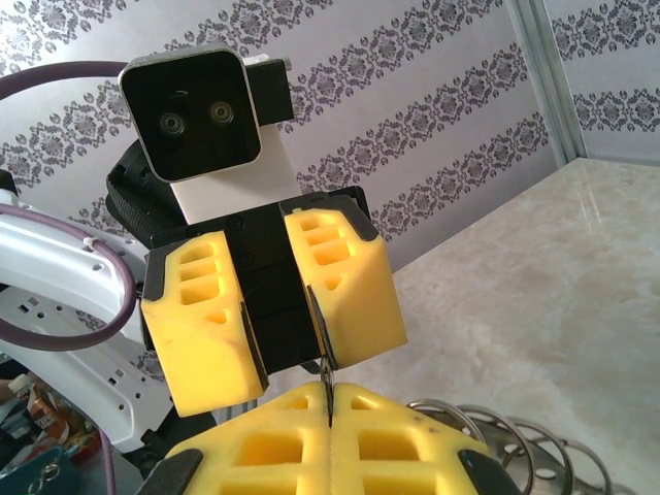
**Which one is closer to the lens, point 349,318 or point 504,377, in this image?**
point 349,318

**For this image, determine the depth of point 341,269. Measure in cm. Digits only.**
10.8

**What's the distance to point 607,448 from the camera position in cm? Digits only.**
32.8

